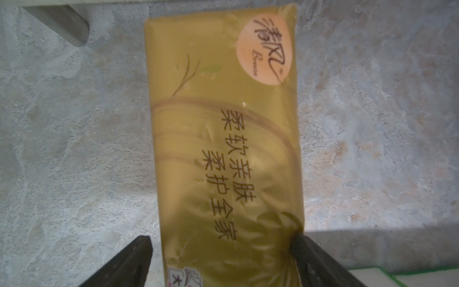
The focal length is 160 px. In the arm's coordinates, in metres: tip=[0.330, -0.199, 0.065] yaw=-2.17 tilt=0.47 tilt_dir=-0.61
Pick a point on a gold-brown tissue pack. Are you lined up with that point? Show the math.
Gold-brown tissue pack: at (222, 67)
Where the gripper would land: (224, 239)
Gap right in the picture ≈ 0.000 m
Gap up in the picture ≈ 0.087 m
Picture right, in the arm's axes = (cos(yaw), sin(yaw)) = (cos(-2.17), sin(-2.17)) = (-0.564, -0.826)
Picture up, in the arm's axes = (-sin(yaw), cos(yaw)) = (0.826, -0.564)
Move = gap right × picture right + gap up × picture up = 0.000 × (-0.564, -0.826) + 0.087 × (0.826, -0.564) = (0.072, -0.049) m
Goal = tip + move = (0.330, -0.199) + (0.072, -0.049) = (0.402, -0.248) m
Length of the move = √(0.072² + (-0.049)²) = 0.087 m
Lined up (within 0.02 m)? 0.087 ≥ 0.02, so no
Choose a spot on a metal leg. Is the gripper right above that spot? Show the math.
Metal leg: at (61, 18)
Where the gripper would land: (224, 239)
Gap right in the picture ≈ -0.127 m
Gap up in the picture ≈ 0.147 m
Picture right, in the arm's axes = (cos(yaw), sin(yaw)) = (cos(-2.17), sin(-2.17)) = (-0.564, -0.826)
Picture up, in the arm's axes = (-sin(yaw), cos(yaw)) = (0.826, -0.564)
Move = gap right × picture right + gap up × picture up = -0.127 × (-0.564, -0.826) + 0.147 × (0.826, -0.564) = (0.193, 0.022) m
Goal = tip + move = (0.330, -0.199) + (0.193, 0.022) = (0.523, -0.177) m
Length of the move = √(0.193² + 0.022²) = 0.194 m
Lined up (within 0.02 m)? 0.194 ≥ 0.02, so no
